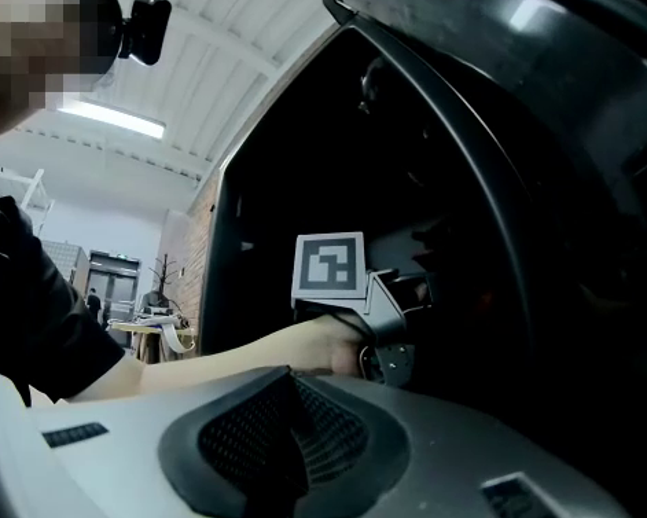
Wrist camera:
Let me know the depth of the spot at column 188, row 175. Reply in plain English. The range from the camera to the spot at column 188, row 175 is 2378 mm.
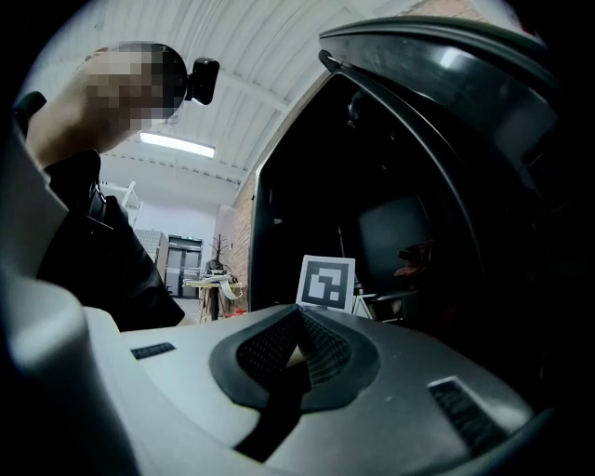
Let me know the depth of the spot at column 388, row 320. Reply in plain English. The range from the camera to the spot at column 388, row 320 is 133 mm.
